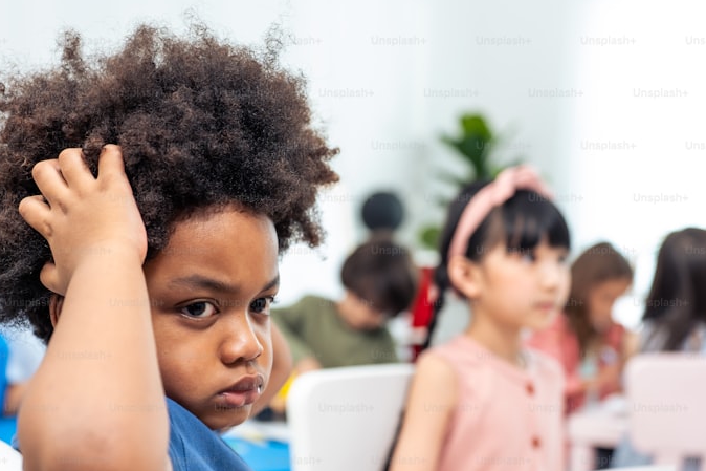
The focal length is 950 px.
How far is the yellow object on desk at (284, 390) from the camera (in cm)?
245.1
